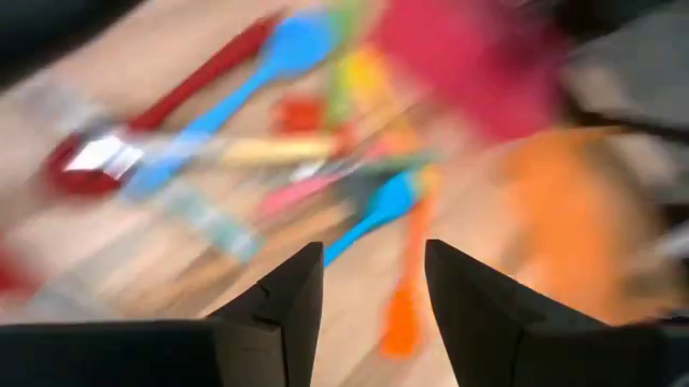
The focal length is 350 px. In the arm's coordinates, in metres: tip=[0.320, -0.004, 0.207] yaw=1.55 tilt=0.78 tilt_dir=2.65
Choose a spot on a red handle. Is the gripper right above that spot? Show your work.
Red handle: at (242, 47)
Spot straight below the gripper: (253, 294)
Error right in the picture ≈ -0.035 m
Error up in the picture ≈ 0.238 m
Picture right, in the arm's axes = (cos(yaw), sin(yaw)) = (cos(1.55), sin(1.55)) = (0.021, 1.000)
Picture up, in the arm's axes = (-sin(yaw), cos(yaw)) = (-1.000, 0.021)
Move = error right · picture right + error up · picture up = -0.035 · (0.021, 1.000) + 0.238 · (-1.000, 0.021) = (-0.239, -0.030) m
Target = tip + move = (0.320, -0.004) + (-0.239, -0.030) = (0.081, -0.034) m
Distance to move = √((-0.239)² + (-0.030)²) = 0.241 m
Lined up (within 0.02 m)? 0.241 ≥ 0.02, so no
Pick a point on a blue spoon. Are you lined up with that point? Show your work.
Blue spoon: at (303, 41)
Spot straight below the gripper: (253, 294)
Error right in the picture ≈ 0.025 m
Error up in the picture ≈ 0.268 m
Picture right, in the arm's axes = (cos(yaw), sin(yaw)) = (cos(1.55), sin(1.55)) = (0.021, 1.000)
Picture up, in the arm's axes = (-sin(yaw), cos(yaw)) = (-1.000, 0.021)
Move = error right · picture right + error up · picture up = 0.025 · (0.021, 1.000) + 0.268 · (-1.000, 0.021) = (-0.267, 0.031) m
Target = tip + move = (0.320, -0.004) + (-0.267, 0.031) = (0.053, 0.027) m
Distance to move = √((-0.267)² + 0.031²) = 0.269 m
Lined up (within 0.02 m)? 0.269 ≥ 0.02, so no
